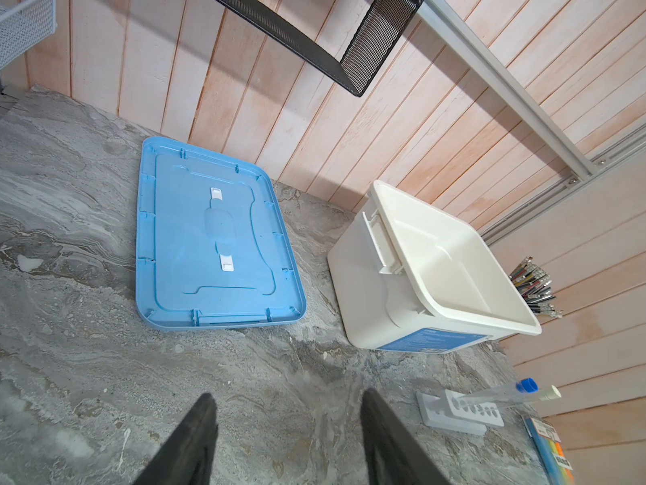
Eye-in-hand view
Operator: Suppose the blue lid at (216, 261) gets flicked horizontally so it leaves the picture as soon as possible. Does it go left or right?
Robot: left
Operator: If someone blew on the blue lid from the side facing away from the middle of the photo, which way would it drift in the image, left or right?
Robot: right
